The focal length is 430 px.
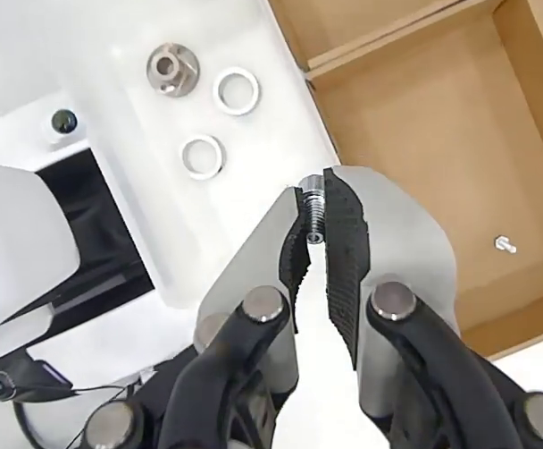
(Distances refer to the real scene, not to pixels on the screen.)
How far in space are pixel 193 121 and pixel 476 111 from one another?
0.306 metres

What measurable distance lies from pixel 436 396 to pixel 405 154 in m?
0.397

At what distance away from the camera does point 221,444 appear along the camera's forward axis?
0.067 meters

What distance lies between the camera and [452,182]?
43.2 cm

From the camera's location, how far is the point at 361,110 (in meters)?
0.443

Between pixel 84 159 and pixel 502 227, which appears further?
pixel 84 159

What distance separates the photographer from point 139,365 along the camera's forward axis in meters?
0.941

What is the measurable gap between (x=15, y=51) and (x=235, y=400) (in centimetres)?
153.5

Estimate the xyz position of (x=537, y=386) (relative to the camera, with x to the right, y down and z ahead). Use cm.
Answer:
(29.2, 18.6, 44.2)

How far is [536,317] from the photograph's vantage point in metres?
0.402

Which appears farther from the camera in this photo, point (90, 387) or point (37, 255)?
point (90, 387)

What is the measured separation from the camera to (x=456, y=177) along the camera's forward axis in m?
0.430

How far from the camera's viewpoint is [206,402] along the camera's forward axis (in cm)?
7.3

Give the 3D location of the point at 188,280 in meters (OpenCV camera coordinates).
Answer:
(-0.094, 0.062, 0.513)

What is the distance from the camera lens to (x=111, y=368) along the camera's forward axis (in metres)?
0.948

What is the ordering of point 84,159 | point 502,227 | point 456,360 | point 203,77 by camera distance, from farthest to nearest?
point 84,159, point 203,77, point 502,227, point 456,360

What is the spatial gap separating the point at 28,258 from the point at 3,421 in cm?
121.6

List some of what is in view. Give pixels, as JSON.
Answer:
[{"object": "small screw", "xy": [313, 209]}, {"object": "ring", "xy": [238, 91]}]
